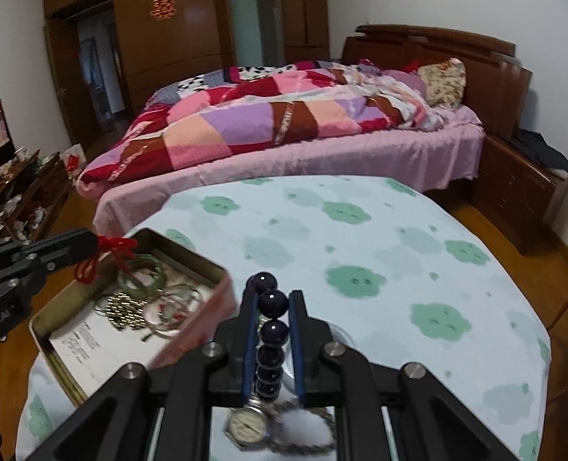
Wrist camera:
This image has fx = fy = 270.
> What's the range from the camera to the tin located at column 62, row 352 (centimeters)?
19
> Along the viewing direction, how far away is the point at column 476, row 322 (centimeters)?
22
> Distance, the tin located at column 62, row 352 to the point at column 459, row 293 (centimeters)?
44
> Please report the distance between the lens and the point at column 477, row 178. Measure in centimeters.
123
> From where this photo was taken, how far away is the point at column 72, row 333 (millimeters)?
212
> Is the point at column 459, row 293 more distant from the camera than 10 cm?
yes
